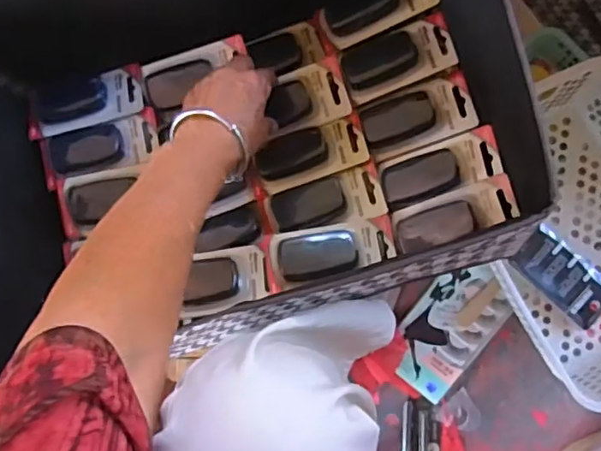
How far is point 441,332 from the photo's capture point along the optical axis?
26.74 inches

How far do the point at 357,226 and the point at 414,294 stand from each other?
8.62 inches

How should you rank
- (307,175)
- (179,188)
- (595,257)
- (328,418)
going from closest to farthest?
(328,418)
(179,188)
(307,175)
(595,257)

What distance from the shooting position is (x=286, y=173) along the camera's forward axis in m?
0.55

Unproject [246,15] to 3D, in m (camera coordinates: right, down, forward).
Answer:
(-0.046, -0.184, 0.531)

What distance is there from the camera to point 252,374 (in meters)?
0.28

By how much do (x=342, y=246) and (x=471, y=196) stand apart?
11.3cm

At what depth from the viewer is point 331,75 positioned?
0.54m

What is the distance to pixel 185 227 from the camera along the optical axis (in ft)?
1.21

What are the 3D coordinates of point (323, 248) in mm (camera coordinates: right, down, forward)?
(20, 20, 488)

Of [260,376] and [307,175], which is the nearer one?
[260,376]

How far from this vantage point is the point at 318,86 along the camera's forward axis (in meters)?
0.54

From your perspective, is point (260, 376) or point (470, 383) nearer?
point (260, 376)

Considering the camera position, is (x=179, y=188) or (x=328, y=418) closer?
(x=328, y=418)

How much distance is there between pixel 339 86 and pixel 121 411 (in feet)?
1.21

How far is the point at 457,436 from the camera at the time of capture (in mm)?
679

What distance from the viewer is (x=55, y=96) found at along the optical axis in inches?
22.91

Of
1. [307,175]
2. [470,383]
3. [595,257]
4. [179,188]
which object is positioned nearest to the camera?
[179,188]

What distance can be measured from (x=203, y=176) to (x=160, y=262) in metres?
0.09

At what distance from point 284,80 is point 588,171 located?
34.3 cm

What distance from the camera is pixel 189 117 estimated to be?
0.45 m

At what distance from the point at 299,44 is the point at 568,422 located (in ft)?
1.69

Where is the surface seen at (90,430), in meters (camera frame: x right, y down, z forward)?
(-0.083, 0.082, 0.236)
